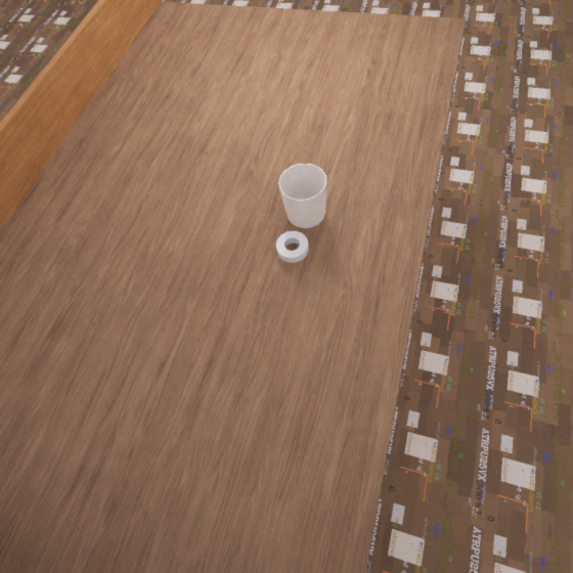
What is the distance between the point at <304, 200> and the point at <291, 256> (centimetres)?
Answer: 11.7
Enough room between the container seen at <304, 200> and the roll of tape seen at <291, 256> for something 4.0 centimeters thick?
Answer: No
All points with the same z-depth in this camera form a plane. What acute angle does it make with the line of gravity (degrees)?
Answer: 61
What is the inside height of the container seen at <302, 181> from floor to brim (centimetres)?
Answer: 9.4
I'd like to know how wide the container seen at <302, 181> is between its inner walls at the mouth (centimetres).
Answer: 9.3
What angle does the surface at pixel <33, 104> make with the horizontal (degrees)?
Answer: 90
